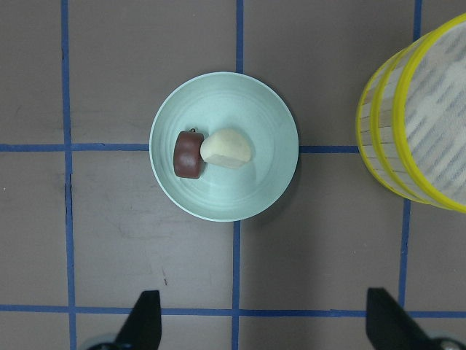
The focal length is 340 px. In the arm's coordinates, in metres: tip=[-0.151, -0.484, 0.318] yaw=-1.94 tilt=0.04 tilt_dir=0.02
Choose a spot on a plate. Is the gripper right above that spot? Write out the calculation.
Plate: at (212, 102)
Spot straight below the gripper: (247, 202)
Gap right in the picture ≈ -0.047 m
Gap up in the picture ≈ 0.139 m
Picture right, in the arm's axes = (cos(yaw), sin(yaw)) = (cos(-1.94), sin(-1.94)) = (-0.361, -0.933)
Picture up, in the arm's axes = (-sin(yaw), cos(yaw)) = (0.933, -0.361)
Move = gap right * picture right + gap up * picture up = -0.047 * (-0.361, -0.933) + 0.139 * (0.933, -0.361) = (0.147, -0.006) m
Goal = tip + move = (-0.151, -0.484) + (0.147, -0.006) = (-0.004, -0.490) m
Length of the move = sqrt(0.147^2 + (-0.006)^2) = 0.147 m
Lined up (within 0.02 m)? 0.147 >= 0.02, so no
